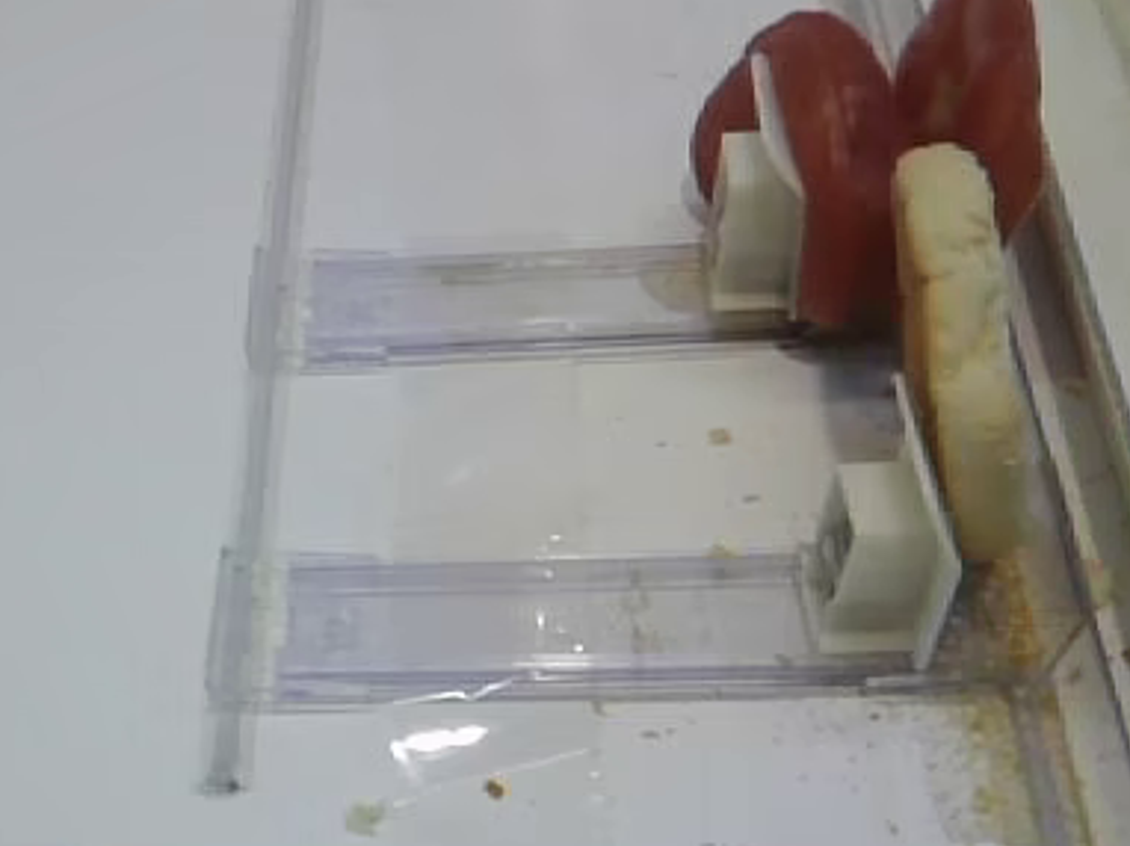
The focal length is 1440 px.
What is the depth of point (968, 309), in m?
0.262
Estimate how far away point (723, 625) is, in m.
0.322
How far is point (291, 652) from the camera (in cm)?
32.8
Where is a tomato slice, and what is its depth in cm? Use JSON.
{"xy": [968, 63], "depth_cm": 33.8}
